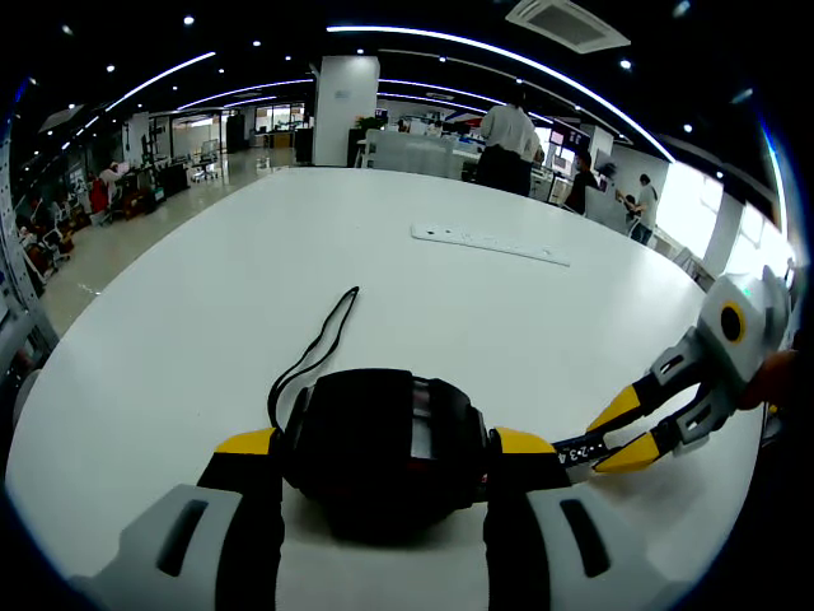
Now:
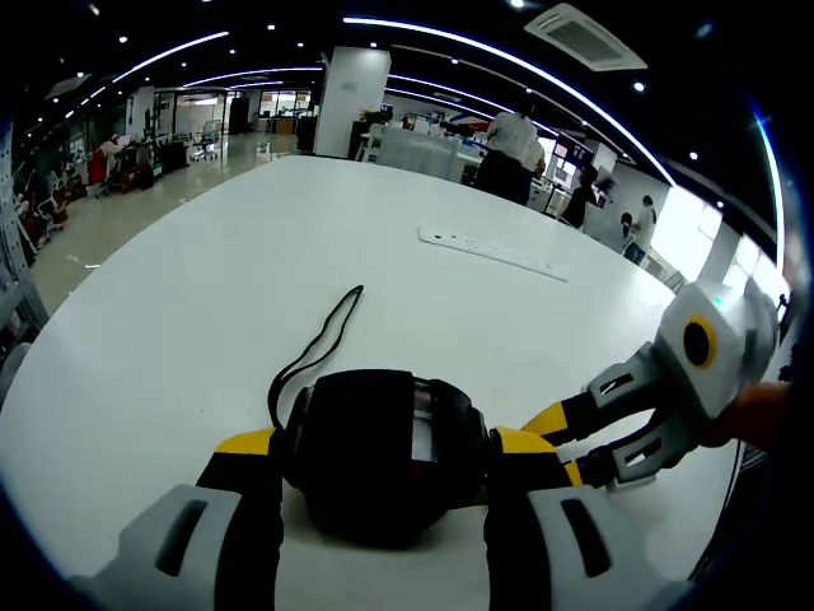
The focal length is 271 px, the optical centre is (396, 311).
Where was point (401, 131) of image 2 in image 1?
[397, 134]
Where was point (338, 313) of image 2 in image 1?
[336, 316]
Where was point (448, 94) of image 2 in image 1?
[440, 93]
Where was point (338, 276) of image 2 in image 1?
[337, 280]
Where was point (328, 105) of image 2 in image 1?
[322, 115]
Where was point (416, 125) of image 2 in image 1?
[412, 127]
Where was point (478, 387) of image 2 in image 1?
[484, 382]
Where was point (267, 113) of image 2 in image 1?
[263, 129]
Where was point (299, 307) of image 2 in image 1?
[298, 312]
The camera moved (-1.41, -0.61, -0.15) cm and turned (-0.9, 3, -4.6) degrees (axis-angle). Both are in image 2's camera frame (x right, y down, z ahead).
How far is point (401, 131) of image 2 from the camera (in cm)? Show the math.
Match in image 1: (397, 134)
Lens distortion: too large to triangulate
Depth by eye ≈ 134.7 cm
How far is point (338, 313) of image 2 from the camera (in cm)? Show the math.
Match in image 1: (336, 316)
Lens distortion: small
Without the rotation = (336, 316) rotated by (0.9, -3, 4.6) degrees = (321, 306)
Parallax in x = 321 − 338 = -17 px
Pixels from centre = 321 − 396 = -75 px
Depth = (focal length × move right − pixels from centre × move ahead) / parallax = (271 × (-1.41) − (-75) × (-0.15)) / (-17) = (-382.11 − 11.25) / (-17) = -393.36 / (-17) = 23.1 cm
